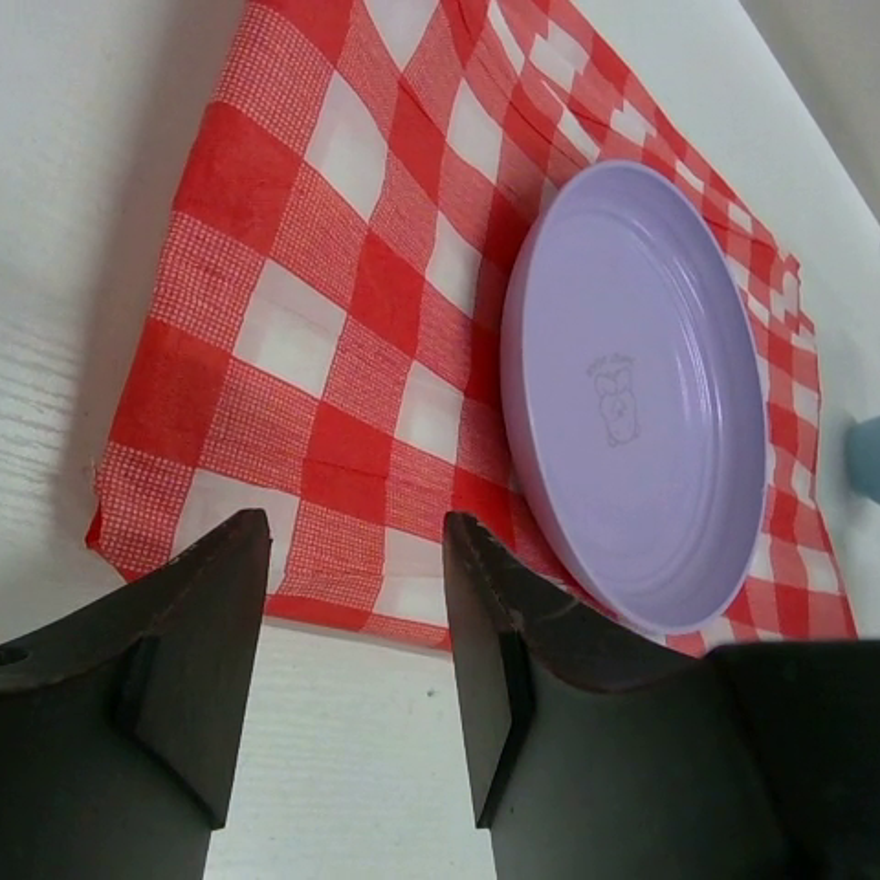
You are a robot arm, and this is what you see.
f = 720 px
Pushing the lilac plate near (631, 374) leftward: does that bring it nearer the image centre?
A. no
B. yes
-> B
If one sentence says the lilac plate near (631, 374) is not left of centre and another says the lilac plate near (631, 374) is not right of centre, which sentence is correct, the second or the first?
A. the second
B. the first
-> B
